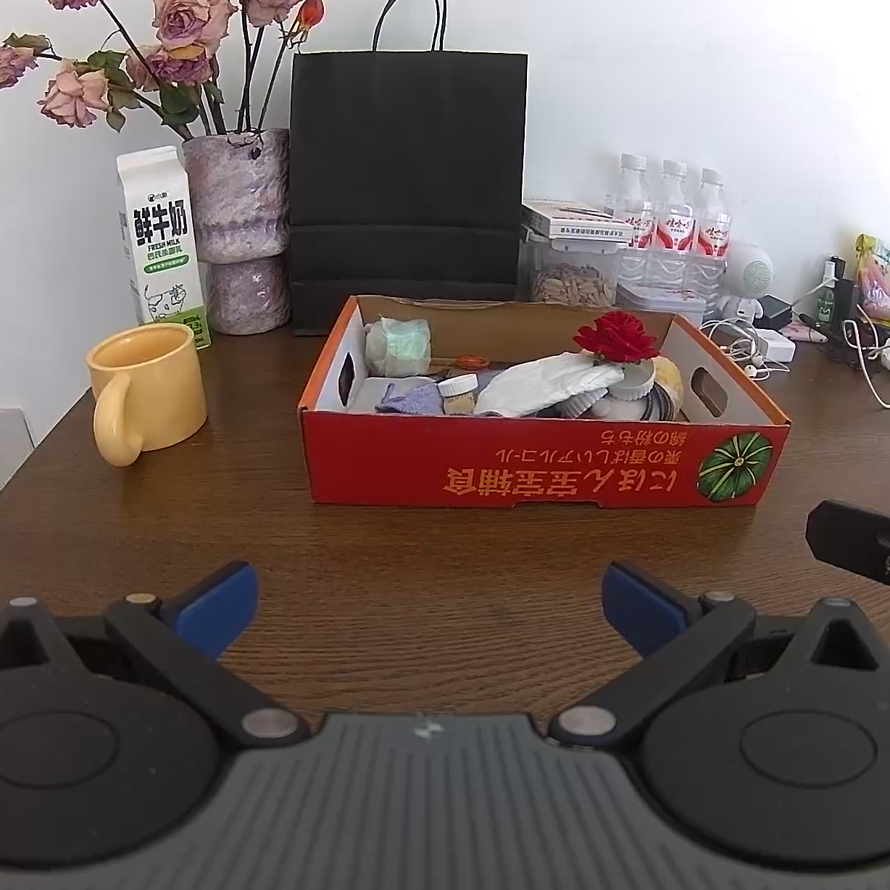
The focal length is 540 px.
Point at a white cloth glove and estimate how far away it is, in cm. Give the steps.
Location: (543, 383)
Endpoints: (475, 404), (607, 364)
Size in pixels = √((607 - 475)² + (404 - 364)²) = 138 px
Physical size ≈ 9.9 cm
Depth = focal length · physical size / size in pixels = 540 · 9.9 / 138 = 38.7 cm
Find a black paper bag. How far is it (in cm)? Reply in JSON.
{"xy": [409, 180], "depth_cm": 53.9}
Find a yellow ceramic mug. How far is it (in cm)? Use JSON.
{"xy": [151, 394], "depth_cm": 37.8}
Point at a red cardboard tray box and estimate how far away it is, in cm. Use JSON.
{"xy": [535, 467], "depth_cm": 33.1}
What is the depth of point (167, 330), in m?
0.433
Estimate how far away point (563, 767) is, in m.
0.050
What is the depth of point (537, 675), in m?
0.242
